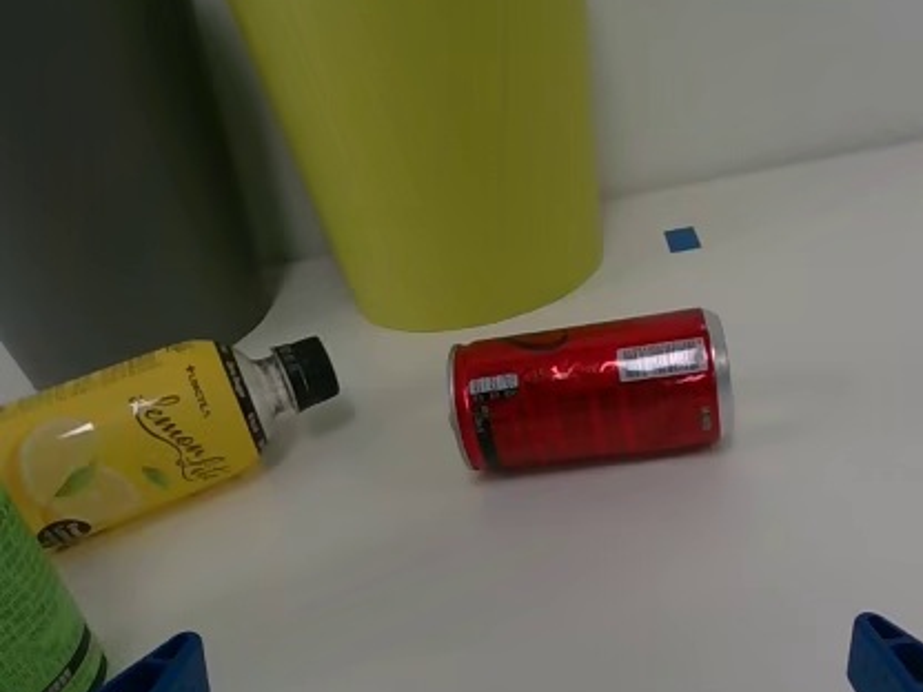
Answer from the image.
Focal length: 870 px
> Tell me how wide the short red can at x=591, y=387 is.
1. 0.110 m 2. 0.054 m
2
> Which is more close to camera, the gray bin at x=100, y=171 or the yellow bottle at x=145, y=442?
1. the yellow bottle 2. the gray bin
1
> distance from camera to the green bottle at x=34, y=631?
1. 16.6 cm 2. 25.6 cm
2
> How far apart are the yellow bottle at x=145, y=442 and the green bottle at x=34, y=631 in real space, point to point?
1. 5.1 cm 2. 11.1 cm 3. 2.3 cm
2
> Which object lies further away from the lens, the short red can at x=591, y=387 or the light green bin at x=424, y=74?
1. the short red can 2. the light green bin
2
